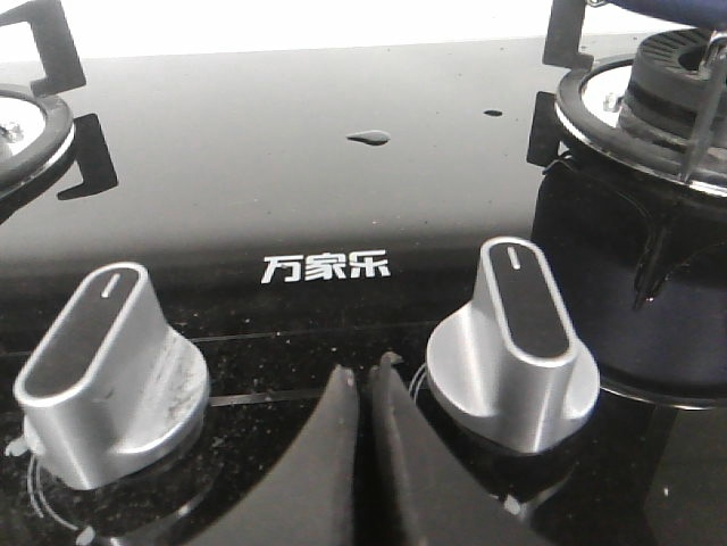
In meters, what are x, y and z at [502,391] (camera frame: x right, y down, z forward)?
(0.031, 0.032, 0.125)

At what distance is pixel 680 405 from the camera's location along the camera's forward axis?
15.6 cm

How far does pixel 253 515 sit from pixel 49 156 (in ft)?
0.898

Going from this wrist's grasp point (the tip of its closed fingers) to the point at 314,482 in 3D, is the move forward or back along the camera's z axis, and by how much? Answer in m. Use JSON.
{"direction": "back", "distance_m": 0.044}

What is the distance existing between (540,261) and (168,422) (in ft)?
0.319

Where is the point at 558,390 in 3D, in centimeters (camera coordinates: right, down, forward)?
(4.2, 3.0, 12.1)

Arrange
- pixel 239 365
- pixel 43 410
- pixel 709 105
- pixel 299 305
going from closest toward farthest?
1. pixel 43 410
2. pixel 239 365
3. pixel 299 305
4. pixel 709 105

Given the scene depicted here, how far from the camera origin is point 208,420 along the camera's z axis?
15.5 centimetres

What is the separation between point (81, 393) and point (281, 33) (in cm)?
43.8

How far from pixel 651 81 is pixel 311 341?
0.217m

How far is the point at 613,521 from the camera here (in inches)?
5.12

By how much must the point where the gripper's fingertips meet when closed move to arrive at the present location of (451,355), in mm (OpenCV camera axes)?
(23, -6, 28)

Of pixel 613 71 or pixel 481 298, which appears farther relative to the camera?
pixel 613 71

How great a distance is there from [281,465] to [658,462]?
0.360 feet

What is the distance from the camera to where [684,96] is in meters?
0.261

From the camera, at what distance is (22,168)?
269mm

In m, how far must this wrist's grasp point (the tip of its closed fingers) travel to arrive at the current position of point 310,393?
0.049

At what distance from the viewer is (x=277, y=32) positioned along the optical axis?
493 mm

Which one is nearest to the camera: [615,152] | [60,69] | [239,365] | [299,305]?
[239,365]

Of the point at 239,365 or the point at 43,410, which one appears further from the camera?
the point at 239,365

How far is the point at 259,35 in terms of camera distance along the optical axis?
0.489 m

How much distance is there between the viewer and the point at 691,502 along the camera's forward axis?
0.133 m

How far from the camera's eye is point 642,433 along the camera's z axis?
0.488 ft

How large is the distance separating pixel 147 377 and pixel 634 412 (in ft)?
0.419

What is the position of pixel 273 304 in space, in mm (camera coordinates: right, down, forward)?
(-32, 19, 194)

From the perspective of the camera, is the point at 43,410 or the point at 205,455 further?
the point at 205,455

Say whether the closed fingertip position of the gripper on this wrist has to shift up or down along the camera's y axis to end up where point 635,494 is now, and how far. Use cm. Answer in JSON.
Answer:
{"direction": "down", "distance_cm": 2.5}
